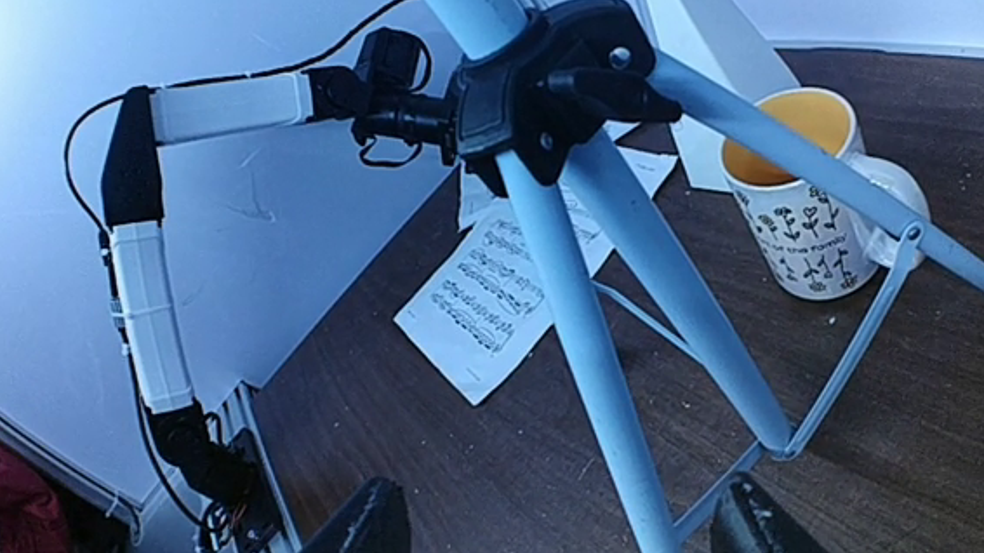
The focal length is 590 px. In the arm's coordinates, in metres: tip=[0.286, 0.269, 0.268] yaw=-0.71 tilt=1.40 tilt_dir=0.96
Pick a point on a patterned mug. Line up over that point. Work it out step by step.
Patterned mug: at (819, 246)
Where the gripper would land: below the image
Error right in the image ≈ 0.076 m
Error up in the image ≈ 0.203 m
Image right, in the arm's axes = (cos(yaw), sin(yaw)) = (cos(-0.71), sin(-0.71)) = (0.758, -0.652)
Image up, in the arm's axes = (-sin(yaw), cos(yaw)) = (0.652, 0.758)
Move = error right × image right + error up × image up = 0.076 × (0.758, -0.652) + 0.203 × (0.652, 0.758) = (0.190, 0.104) m
Goal = tip + move = (0.286, 0.269) + (0.190, 0.104) = (0.476, 0.373) m
Length of the move = √(0.190² + 0.104²) = 0.217 m
Already lined up (within 0.02 m)? 0.217 ≥ 0.02, so no
